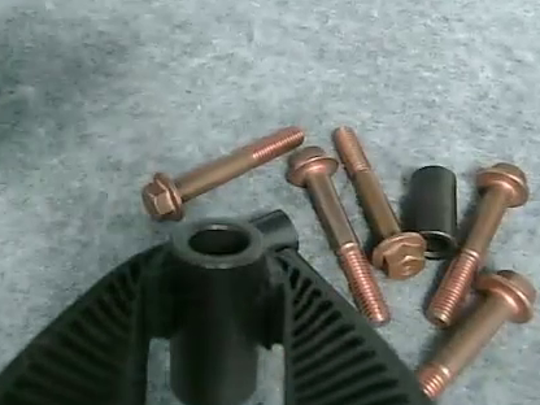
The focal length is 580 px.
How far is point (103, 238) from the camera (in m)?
0.220
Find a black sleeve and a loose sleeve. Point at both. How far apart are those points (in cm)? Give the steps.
Black sleeve: pixel (217, 340), depth ~ 11.7 cm
Loose sleeve: pixel (430, 207), depth ~ 21.8 cm
Offset across the image ~ 7.6 cm
Depth offset = 21.8 - 11.7 = 10.1 cm
Straight-line distance = sqrt(offset across the image**2 + depth offset**2) = sqrt(7.6**2 + 10.1**2) = 12.6 cm
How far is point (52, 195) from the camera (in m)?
0.232
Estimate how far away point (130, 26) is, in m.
0.301
